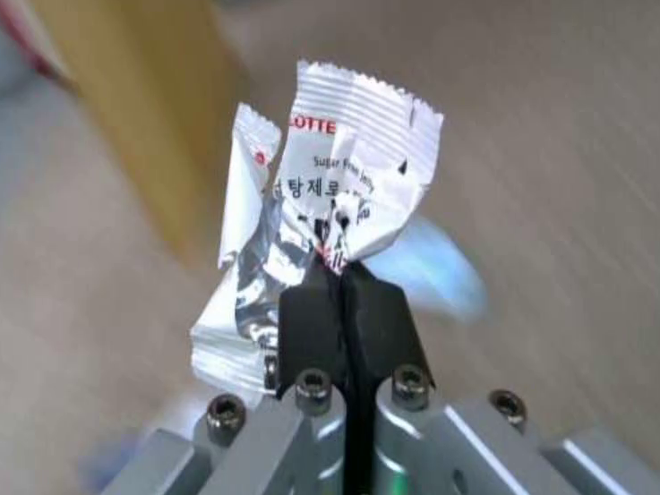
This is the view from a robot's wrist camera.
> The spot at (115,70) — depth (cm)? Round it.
46 cm
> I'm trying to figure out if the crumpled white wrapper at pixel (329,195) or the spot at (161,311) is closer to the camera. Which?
the crumpled white wrapper at pixel (329,195)
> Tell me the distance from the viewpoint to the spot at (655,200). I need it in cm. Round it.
38 cm
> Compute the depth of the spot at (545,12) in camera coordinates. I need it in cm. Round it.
55 cm
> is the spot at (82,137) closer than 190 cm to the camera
yes
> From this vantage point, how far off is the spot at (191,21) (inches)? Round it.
27 in
